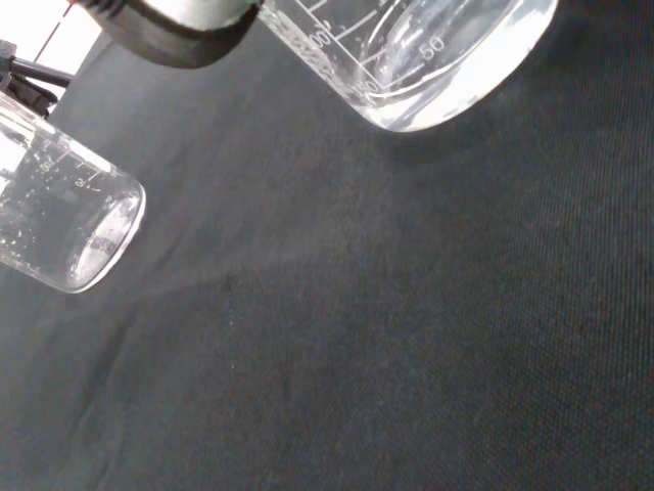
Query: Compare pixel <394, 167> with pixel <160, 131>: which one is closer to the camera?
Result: Pixel <394, 167>, I think.
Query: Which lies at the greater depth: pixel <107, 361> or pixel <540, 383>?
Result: My answer is pixel <107, 361>.
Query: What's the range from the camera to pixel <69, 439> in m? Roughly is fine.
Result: Maybe 0.21 m.
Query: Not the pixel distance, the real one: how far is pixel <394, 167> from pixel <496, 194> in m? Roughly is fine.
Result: My estimate is 0.04 m.
